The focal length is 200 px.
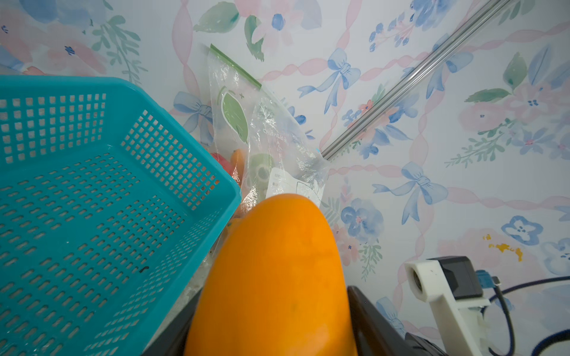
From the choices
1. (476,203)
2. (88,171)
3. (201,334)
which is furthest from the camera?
(476,203)

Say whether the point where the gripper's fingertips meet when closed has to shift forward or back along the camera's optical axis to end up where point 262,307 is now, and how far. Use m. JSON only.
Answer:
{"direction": "back", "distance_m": 0.036}

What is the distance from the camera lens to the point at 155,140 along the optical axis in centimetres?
34.7

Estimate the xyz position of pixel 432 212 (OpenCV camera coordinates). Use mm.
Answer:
(454, 87, 594)

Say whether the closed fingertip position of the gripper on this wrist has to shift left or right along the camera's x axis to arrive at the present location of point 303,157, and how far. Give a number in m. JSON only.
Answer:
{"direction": "right", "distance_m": 0.053}

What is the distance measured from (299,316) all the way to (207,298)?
3.0 cm

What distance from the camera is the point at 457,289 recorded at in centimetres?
17.0

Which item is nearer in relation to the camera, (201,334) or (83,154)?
(201,334)

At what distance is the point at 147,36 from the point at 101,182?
0.843 ft

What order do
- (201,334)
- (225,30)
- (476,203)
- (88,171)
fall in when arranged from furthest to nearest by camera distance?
1. (476,203)
2. (225,30)
3. (88,171)
4. (201,334)

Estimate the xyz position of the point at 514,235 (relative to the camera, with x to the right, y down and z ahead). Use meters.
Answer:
(0.567, 0.122, 0.481)

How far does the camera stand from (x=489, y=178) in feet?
1.741

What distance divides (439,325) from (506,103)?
667mm

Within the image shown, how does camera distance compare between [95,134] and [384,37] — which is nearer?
[95,134]

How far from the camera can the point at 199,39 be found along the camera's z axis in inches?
15.59

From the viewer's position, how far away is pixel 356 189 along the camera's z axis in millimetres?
754

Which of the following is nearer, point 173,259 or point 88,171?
point 173,259

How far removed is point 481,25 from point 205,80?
0.822 metres

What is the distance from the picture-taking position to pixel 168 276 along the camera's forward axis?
0.733ft

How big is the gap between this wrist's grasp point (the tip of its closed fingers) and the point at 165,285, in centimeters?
17.1

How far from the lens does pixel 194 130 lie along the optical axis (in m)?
0.543

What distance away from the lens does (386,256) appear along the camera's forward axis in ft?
2.121

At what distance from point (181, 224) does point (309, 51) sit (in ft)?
1.566

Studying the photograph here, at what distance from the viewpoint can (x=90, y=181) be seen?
29.6 cm

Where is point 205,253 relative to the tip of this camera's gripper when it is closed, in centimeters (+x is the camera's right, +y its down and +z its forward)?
(-9.3, 3.3, 15.1)

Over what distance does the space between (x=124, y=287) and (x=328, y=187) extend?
0.709m

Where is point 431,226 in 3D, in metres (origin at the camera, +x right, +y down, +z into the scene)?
(0.446, 0.124, 0.588)
